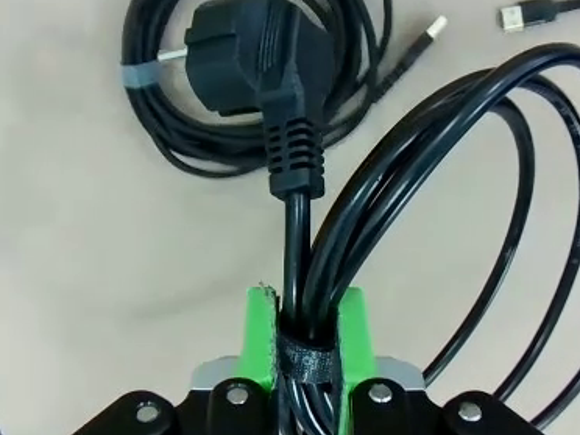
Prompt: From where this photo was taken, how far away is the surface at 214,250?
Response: roughly 0.327 meters

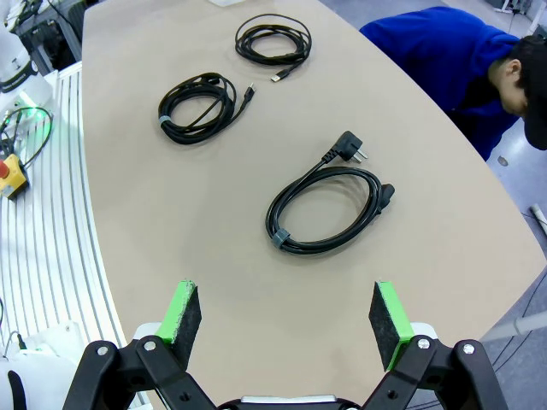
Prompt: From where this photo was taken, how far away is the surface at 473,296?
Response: roughly 0.341 meters

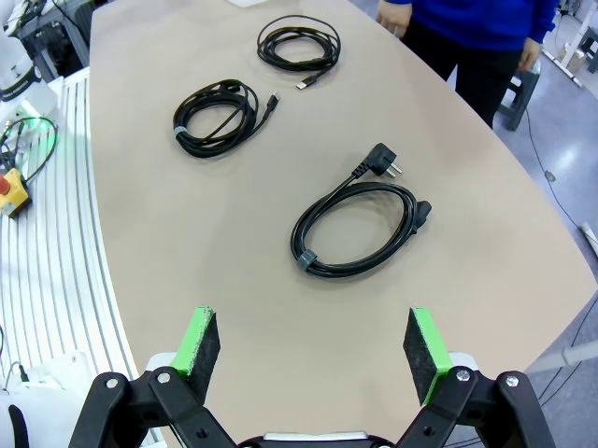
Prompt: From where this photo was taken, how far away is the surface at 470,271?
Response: roughly 0.372 meters

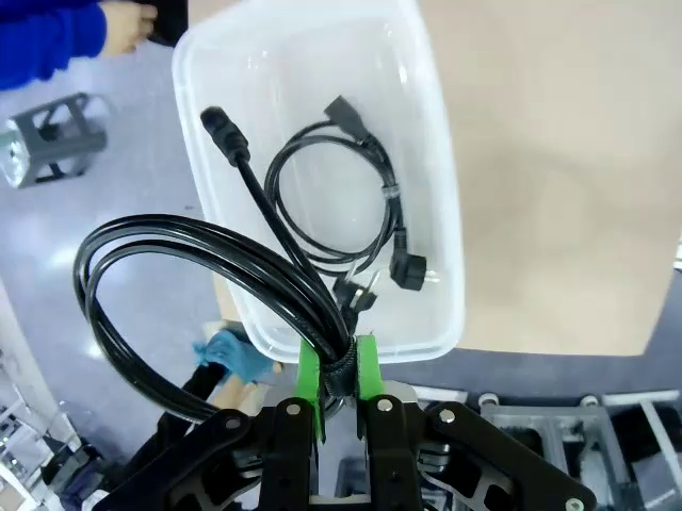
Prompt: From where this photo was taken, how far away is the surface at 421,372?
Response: roughly 1.566 meters

